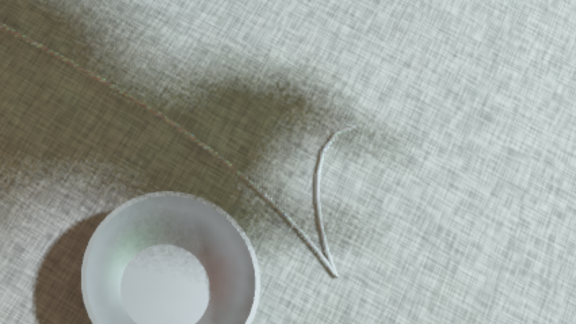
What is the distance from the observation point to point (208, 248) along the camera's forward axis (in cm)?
54.6

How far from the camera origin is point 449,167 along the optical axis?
62.2 centimetres

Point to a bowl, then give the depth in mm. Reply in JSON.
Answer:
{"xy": [170, 281], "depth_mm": 538}

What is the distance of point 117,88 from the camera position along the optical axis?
0.575m

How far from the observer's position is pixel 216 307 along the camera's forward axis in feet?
1.761

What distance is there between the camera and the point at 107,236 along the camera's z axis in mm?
518

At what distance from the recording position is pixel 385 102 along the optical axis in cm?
62.8
